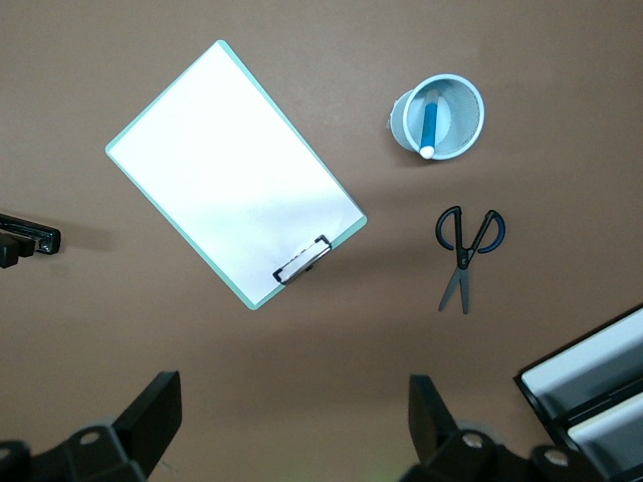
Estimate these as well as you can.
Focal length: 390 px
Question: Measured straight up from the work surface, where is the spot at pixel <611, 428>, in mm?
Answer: 116 mm.

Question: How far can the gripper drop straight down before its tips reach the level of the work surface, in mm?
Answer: 399 mm.

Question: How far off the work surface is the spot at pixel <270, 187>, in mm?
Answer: 0 mm.

